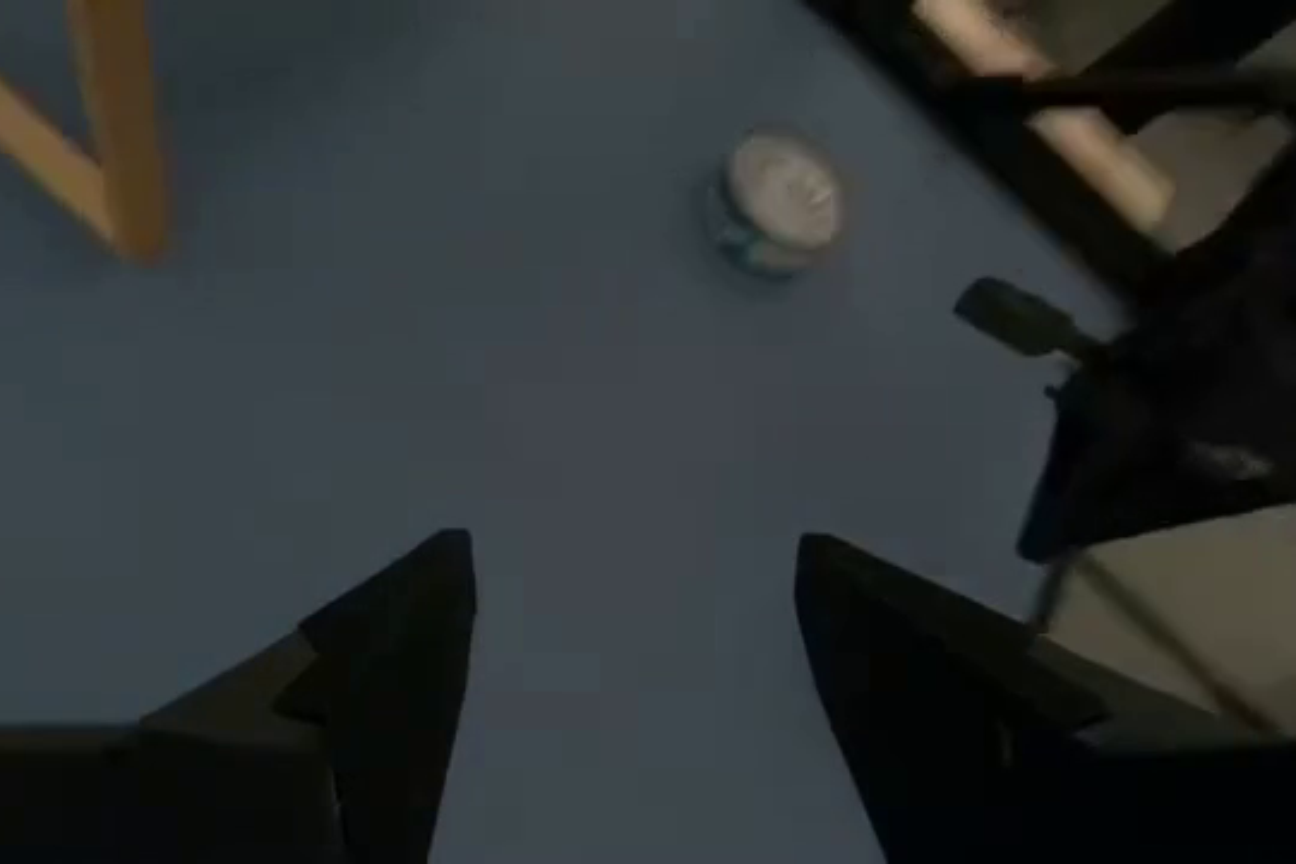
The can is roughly 7.8 centimeters across.
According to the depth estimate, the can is 45.6 centimeters from the camera.
